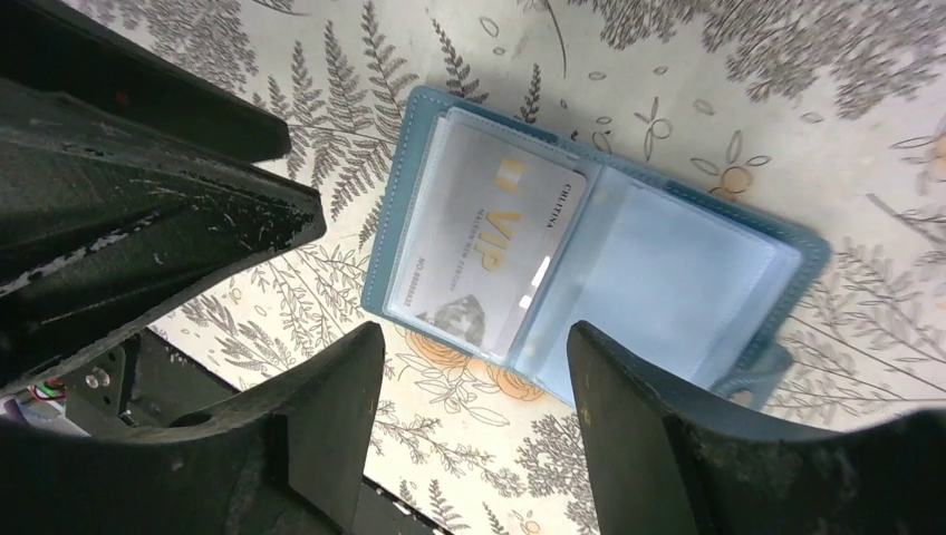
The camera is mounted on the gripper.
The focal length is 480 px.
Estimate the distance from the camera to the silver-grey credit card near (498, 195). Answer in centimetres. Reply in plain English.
Roughly 18.4 cm.
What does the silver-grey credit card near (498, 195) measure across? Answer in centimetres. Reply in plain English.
Approximately 5.8 cm.
